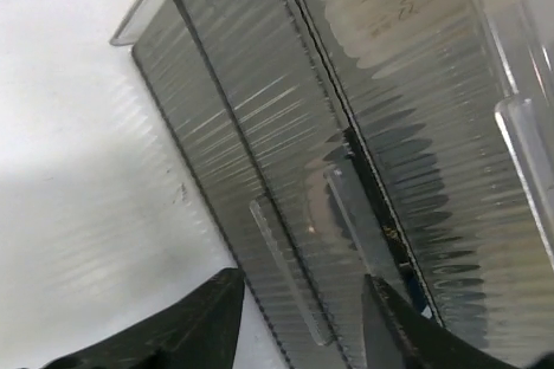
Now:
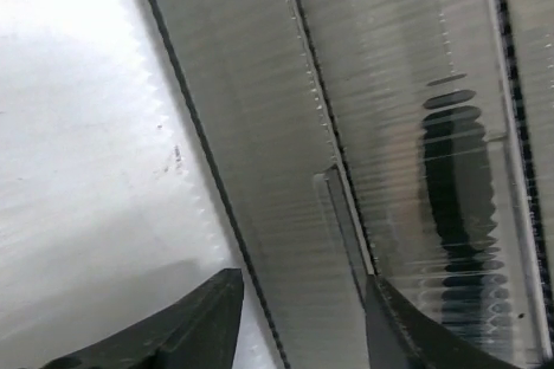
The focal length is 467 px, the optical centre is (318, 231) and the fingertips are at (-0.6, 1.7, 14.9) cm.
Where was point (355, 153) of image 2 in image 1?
[273, 184]
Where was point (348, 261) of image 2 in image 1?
[288, 268]
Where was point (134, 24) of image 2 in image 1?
[142, 104]
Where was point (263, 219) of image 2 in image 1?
[237, 235]
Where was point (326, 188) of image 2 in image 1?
[259, 211]
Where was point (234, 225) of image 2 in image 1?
[227, 240]
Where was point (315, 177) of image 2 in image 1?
[251, 203]
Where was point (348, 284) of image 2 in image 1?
[293, 285]
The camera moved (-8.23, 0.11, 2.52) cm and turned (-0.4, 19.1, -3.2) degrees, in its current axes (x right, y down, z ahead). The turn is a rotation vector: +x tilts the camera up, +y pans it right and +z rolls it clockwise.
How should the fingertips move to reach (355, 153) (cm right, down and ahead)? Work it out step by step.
In image 1: (273, 184)
Lens distortion: small
Without the rotation = (273, 184) rotated by (0.4, -19.1, 3.2) degrees = (107, 169)
Shift in x = 107 - 355 = -248 px
Pixels from centre = 107 - 318 = -211 px
Depth = (focal length * move right - pixels from centre * move ahead) / shift = (467 * (-8.23) - (-211) * 2.52) / (-248) = (-3843.41 - (-531.72)) / (-248) = -3311.69 / (-248) = 13.4 cm
Right of the camera = (x - centre x) * depth / focal length = (355 - 318) * 13.4 / 467 = 1.1 cm
Down from the camera = (y - centre y) * depth / focal length = (153 - 231) * 13.4 / 467 = -2.2 cm
From the fingertips = (right, down, depth) - fingertips = (1.1, -2.2, 13.4) - (-0.6, 1.7, 14.9) = (1.7, -3.9, -1.5) cm
Between the fingers? no
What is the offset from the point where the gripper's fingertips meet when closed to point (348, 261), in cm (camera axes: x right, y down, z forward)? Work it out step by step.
In image 1: (288, 268)
Lens distortion: small
Without the rotation = (288, 268) rotated by (0.4, -19.1, 3.2) degrees = (120, 261)
Shift in x = 120 - 348 = -228 px
Pixels from centre = 120 - 318 = -198 px
Depth = (focal length * move right - pixels from centre * move ahead) / shift = (467 * (-8.23) - (-198) * 2.52) / (-228) = (-3843.41 - (-498.96)) / (-228) = -3344.45 / (-228) = 14.7 cm
Right of the camera = (x - centre x) * depth / focal length = (348 - 318) * 14.7 / 467 = 0.9 cm
Down from the camera = (y - centre y) * depth / focal length = (261 - 231) * 14.7 / 467 = 0.9 cm
From the fingertips = (right, down, depth) - fingertips = (0.9, 0.9, 14.7) - (-0.6, 1.7, 14.9) = (1.5, -0.8, -0.2) cm
Between the fingers? yes
